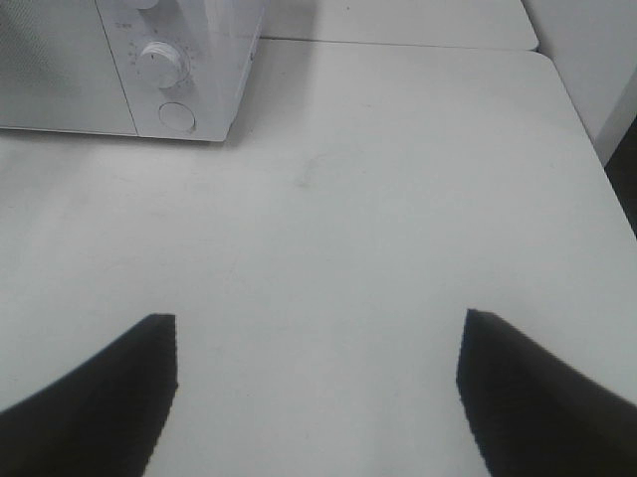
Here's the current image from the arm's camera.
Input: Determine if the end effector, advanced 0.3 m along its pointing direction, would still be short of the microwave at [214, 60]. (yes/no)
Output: Yes
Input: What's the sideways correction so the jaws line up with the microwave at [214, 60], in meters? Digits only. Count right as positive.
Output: -0.087
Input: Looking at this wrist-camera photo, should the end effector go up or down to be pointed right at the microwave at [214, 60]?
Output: up
